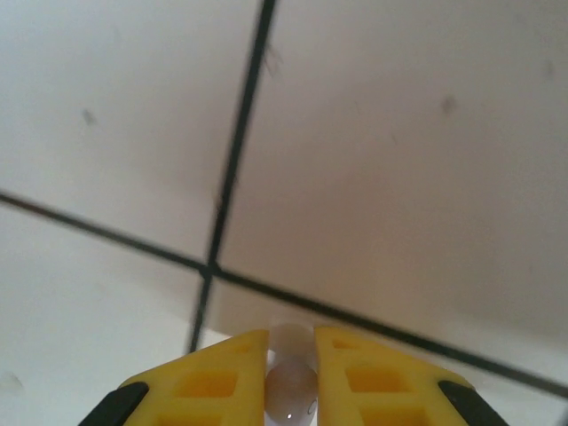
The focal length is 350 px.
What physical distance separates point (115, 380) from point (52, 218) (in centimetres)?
5.6

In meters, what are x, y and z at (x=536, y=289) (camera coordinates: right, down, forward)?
(0.059, 0.017, 0.081)

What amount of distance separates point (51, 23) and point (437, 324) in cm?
12.4

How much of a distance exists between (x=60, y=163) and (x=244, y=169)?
54 millimetres

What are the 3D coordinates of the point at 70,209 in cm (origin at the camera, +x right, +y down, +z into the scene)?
(-6.2, -0.2, 10.1)

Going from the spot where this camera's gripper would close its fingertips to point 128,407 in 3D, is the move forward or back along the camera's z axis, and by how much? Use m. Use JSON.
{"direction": "back", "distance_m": 0.037}

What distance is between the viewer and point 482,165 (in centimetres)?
7.7

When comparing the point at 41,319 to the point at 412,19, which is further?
the point at 41,319

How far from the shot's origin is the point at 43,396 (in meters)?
0.123

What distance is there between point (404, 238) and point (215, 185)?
49mm

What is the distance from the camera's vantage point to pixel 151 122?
90 mm

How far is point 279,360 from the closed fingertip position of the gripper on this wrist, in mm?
10

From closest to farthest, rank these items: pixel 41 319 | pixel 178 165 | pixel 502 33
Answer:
1. pixel 502 33
2. pixel 178 165
3. pixel 41 319

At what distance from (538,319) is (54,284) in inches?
5.33

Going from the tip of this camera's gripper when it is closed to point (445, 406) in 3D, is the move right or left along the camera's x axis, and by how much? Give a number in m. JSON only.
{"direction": "right", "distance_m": 0.024}

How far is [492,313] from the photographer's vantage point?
84mm

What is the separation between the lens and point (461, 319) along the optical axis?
86 millimetres

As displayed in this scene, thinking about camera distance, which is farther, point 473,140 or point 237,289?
point 237,289

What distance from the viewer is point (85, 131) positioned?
94 mm

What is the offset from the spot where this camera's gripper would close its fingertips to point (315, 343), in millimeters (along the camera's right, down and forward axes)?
(5, -5, -12)

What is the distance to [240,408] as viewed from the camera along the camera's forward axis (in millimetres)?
56

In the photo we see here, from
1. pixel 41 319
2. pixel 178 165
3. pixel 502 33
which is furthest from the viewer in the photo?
pixel 41 319

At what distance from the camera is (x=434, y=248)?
83mm

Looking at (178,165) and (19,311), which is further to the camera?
(19,311)

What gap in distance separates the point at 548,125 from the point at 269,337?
8.0 cm

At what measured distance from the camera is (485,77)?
7.3 cm

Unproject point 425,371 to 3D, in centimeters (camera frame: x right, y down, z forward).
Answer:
(2.7, 2.9, 6.6)
